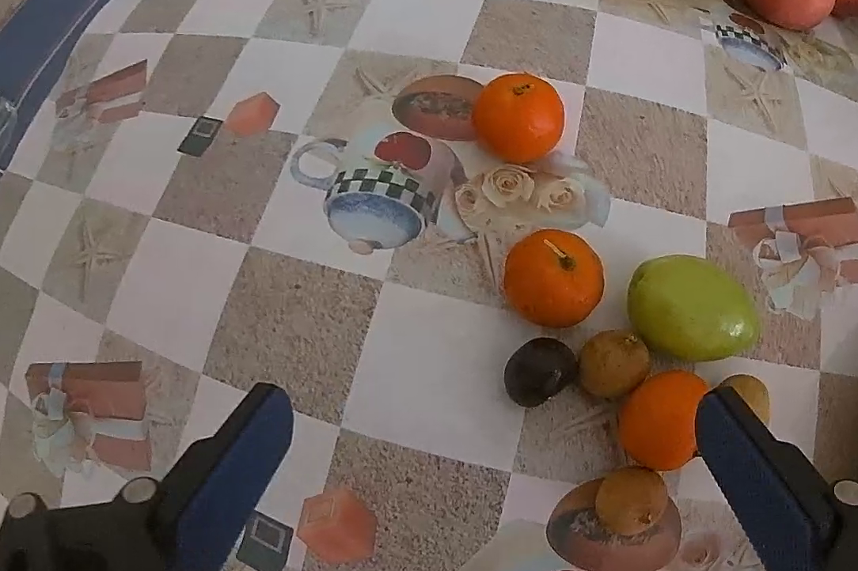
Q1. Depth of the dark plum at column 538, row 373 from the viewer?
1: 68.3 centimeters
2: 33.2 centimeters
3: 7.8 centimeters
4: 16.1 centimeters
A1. 4

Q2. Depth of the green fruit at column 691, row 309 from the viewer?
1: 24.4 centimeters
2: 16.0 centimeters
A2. 2

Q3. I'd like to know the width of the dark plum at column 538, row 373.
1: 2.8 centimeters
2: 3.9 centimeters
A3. 1

